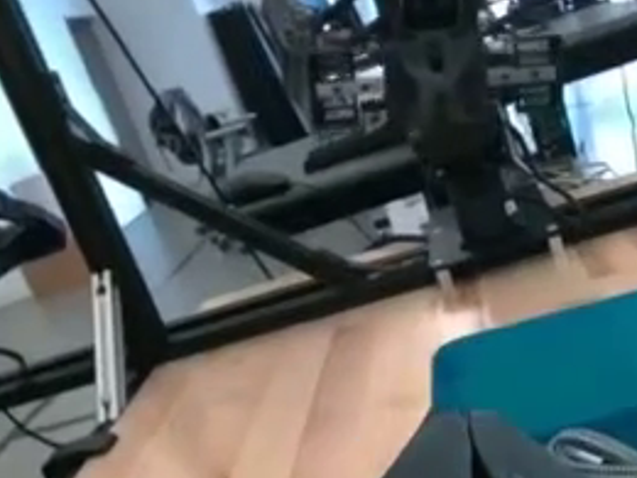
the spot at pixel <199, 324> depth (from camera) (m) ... 0.840
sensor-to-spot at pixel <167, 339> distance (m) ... 0.814
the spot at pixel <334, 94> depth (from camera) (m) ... 0.603
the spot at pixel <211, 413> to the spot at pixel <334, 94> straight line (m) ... 0.272
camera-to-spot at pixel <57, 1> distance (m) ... 4.547
